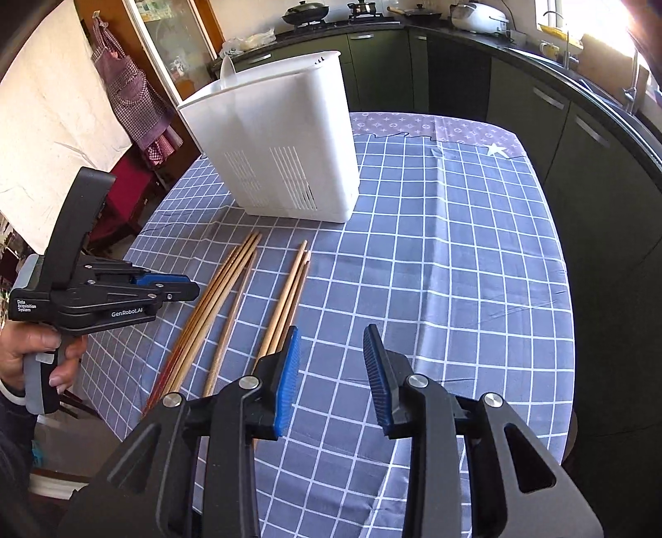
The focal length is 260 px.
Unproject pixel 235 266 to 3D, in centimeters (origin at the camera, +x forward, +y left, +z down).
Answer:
(25.0, 9.6, -0.7)

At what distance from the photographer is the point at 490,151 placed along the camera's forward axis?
277 mm

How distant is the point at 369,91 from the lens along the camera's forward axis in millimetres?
1425

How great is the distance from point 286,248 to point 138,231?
1292mm

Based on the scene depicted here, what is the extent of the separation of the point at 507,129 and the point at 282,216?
3.045 feet

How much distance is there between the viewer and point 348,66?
4.094 ft

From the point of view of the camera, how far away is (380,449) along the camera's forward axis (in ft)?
0.476

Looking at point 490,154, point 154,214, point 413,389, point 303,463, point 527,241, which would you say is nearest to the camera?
point 413,389

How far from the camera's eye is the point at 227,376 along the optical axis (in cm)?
19.6

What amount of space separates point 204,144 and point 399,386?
24.6cm

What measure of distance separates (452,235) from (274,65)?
0.228m

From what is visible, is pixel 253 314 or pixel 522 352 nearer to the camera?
pixel 522 352

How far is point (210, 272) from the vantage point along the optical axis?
0.262 meters

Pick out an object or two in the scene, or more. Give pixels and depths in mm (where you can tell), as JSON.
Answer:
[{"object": "white slotted utensil holder", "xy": [281, 145], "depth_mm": 181}, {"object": "tablecloth", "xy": [455, 248], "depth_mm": 213}, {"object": "hanging apron", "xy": [124, 91]}]

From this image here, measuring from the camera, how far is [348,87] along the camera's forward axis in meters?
1.396

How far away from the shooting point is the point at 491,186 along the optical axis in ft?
0.796

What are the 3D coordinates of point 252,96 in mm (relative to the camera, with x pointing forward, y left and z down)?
(142, 54, -124)

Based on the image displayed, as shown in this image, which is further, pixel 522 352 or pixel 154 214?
pixel 154 214
